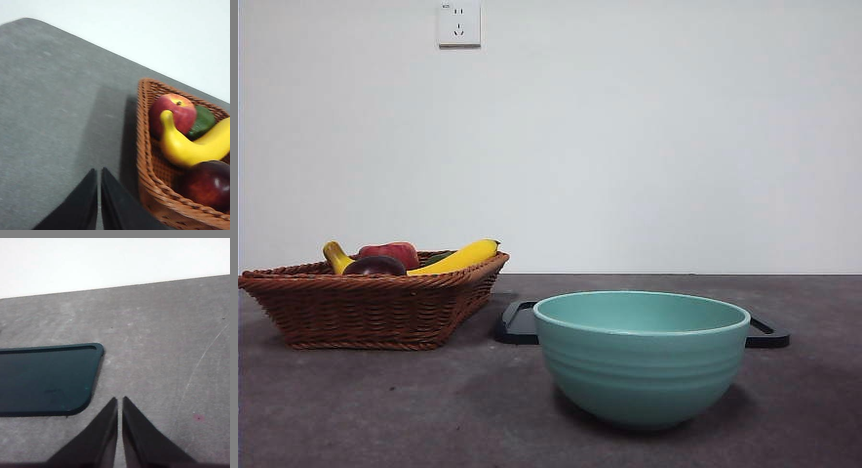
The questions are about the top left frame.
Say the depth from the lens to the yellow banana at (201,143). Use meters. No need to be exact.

0.35 meters

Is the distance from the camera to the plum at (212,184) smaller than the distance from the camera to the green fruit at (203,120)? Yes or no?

Yes

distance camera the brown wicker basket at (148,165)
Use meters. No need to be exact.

0.24 meters

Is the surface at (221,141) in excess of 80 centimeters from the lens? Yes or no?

No

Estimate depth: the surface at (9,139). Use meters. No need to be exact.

0.27 meters

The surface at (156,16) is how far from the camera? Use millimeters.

642 millimeters

